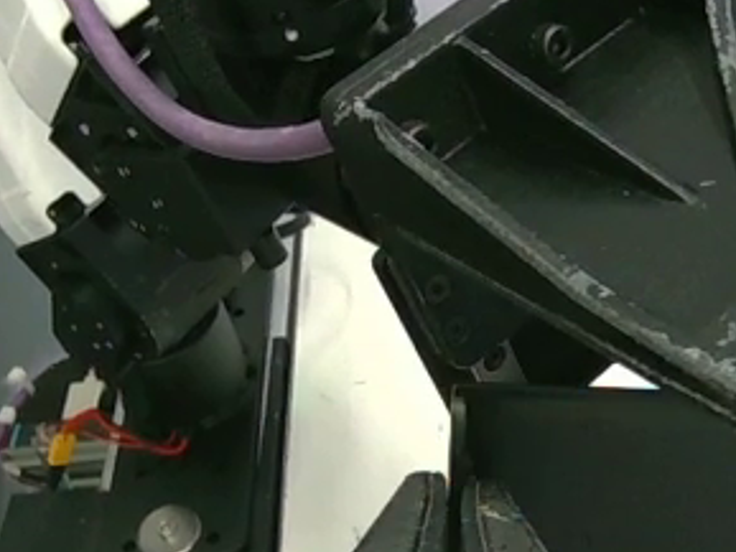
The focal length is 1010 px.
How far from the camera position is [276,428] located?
504 mm

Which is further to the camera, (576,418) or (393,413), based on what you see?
(393,413)

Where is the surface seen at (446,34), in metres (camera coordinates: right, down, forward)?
(0.013, -0.039, 0.167)

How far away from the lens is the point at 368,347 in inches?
21.21

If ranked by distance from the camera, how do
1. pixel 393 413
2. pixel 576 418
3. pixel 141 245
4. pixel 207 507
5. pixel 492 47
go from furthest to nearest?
pixel 393 413 > pixel 207 507 > pixel 141 245 > pixel 492 47 > pixel 576 418

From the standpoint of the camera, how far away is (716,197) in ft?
0.440

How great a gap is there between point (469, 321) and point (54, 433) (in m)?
0.368

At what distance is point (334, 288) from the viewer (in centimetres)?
57.4

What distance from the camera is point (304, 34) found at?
0.244m

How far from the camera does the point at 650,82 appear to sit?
6.35 inches

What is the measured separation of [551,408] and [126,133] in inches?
8.07

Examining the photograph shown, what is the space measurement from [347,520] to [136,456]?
0.368 feet

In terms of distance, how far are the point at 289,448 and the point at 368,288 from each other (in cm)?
11.3

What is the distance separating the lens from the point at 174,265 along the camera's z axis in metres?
0.420

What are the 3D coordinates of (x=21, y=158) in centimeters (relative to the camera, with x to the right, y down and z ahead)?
(-12.9, -4.3, 39.7)

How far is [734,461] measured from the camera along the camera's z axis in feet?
0.440

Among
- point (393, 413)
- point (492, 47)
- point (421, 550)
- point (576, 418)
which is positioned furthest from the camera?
point (393, 413)

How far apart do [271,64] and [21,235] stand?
20.3 cm

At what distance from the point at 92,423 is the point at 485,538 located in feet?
1.373

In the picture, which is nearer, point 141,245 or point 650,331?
point 650,331

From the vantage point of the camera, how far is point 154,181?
30.8 cm

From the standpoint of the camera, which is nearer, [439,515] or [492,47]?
[439,515]

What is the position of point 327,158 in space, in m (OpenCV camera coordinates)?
(-0.009, -0.028, 0.255)
